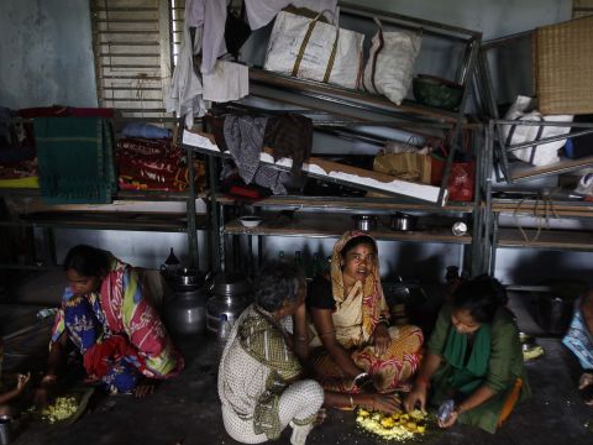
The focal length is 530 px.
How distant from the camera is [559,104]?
3780 mm

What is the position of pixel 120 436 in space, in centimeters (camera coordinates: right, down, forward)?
(-98, 120, 303)

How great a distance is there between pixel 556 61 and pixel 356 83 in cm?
147

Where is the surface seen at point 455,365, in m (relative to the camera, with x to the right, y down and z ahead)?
(0.94, 0.84, 3.06)

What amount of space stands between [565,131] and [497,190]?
950mm

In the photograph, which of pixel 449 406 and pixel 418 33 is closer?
pixel 449 406

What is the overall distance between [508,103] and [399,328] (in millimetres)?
2535

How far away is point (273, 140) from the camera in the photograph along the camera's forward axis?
164 inches

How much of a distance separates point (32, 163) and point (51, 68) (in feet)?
4.00

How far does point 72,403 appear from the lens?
3255 mm

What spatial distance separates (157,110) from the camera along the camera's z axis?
5.51 meters

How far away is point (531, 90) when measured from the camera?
4882 mm

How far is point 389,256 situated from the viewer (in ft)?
18.3

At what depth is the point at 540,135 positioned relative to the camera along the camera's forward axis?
4023mm

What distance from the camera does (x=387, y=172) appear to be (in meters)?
4.31

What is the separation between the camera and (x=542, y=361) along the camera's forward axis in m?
3.77

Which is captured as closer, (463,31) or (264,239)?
(463,31)

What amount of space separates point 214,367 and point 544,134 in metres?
3.05

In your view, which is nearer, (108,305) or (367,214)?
(108,305)

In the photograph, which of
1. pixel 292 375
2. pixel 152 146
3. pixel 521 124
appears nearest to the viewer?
pixel 292 375

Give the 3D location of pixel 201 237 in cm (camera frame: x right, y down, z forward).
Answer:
(-101, 17, 581)

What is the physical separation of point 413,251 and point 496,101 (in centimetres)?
175

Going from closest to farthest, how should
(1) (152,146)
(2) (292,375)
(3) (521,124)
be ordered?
(2) (292,375) → (3) (521,124) → (1) (152,146)
